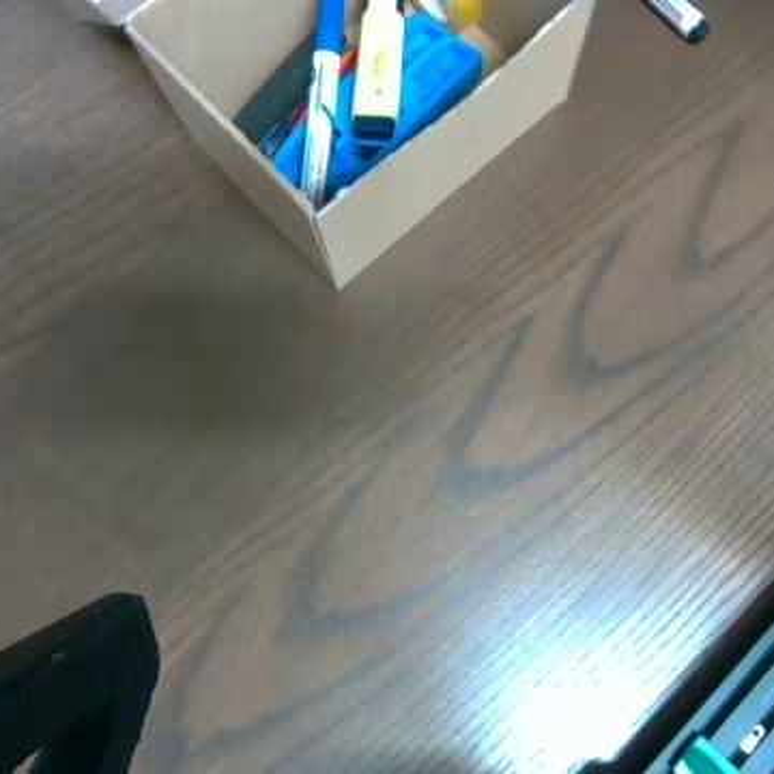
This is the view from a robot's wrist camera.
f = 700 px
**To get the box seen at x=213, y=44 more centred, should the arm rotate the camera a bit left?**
yes

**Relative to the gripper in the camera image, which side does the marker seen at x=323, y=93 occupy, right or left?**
left

